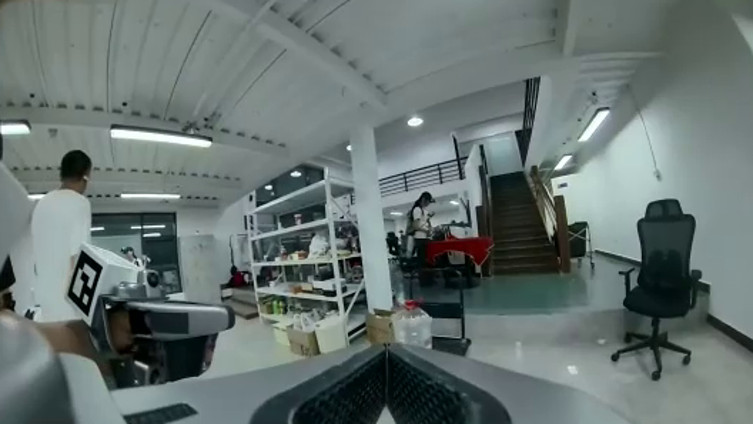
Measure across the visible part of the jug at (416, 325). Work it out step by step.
True size: about 27.5 cm
Opposite edges: (392, 324), (430, 326)
Apparent size = sqrt((430 - 392)^2 + (326 - 324)^2) = 38 px
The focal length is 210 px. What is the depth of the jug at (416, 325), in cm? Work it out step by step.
Depth = focal length * true size / apparent size = 210 * 27.5 / 38 = 152.0 cm
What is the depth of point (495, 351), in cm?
175.0
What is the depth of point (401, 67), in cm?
186.7
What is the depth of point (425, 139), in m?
8.274
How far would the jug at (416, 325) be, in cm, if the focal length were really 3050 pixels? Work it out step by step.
Depth = focal length * true size / apparent size = 3050 * 27.5 / 38 = 2207.2 cm
